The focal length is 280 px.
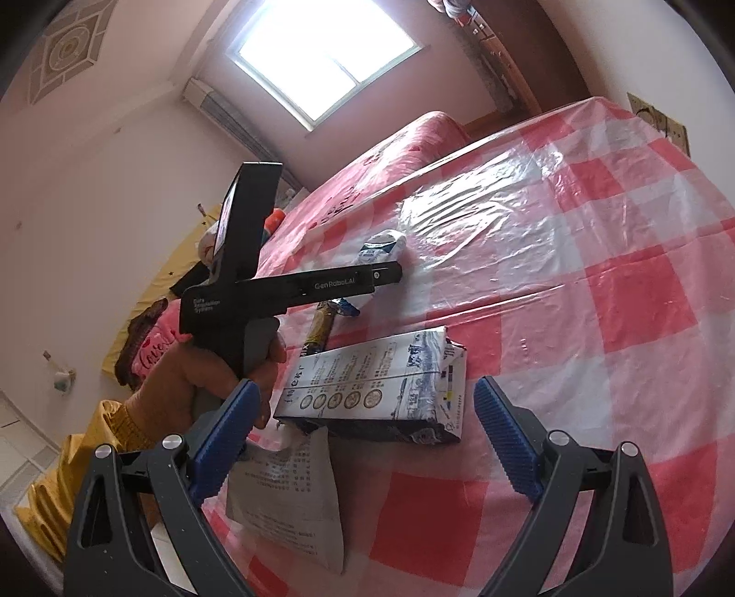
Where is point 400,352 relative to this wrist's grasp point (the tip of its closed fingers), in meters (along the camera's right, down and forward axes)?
(0.015, -0.010, 0.021)

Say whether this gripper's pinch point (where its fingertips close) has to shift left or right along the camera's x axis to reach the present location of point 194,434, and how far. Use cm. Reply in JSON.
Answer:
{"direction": "left", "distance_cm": 5.8}

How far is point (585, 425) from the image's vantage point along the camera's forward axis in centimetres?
8.7

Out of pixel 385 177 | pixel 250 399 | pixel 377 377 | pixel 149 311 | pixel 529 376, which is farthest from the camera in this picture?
pixel 149 311

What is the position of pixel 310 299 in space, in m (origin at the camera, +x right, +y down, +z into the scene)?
(-0.036, -0.003, 0.168)

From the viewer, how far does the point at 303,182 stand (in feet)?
9.674

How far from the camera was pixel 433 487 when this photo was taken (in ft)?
0.391

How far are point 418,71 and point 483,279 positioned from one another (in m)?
2.507

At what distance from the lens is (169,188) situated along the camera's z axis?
80.98 inches

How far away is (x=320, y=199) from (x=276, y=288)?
143.7cm

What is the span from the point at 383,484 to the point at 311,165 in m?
3.139

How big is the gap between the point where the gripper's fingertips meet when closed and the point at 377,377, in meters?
0.019

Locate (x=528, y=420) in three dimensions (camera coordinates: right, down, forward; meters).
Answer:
(0.052, 0.038, 0.077)

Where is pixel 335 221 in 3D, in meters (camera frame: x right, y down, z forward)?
(-0.058, -0.136, 0.449)

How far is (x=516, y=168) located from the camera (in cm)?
22.5

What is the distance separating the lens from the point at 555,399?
0.346 ft

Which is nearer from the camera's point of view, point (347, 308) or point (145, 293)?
point (347, 308)

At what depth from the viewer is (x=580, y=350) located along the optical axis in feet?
0.356

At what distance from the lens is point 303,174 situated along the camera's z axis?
287.4cm

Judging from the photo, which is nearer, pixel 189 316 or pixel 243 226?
pixel 189 316

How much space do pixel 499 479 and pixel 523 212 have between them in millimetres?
185

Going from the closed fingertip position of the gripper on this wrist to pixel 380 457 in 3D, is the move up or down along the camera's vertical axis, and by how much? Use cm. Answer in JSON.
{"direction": "down", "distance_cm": 5.5}

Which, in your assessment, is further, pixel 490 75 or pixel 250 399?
pixel 490 75

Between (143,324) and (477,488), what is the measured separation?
205.1 cm

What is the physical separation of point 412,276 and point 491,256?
0.073m

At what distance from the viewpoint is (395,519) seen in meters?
0.118

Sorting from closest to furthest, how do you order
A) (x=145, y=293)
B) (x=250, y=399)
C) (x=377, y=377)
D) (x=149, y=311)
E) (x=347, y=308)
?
(x=250, y=399) < (x=377, y=377) < (x=347, y=308) < (x=149, y=311) < (x=145, y=293)
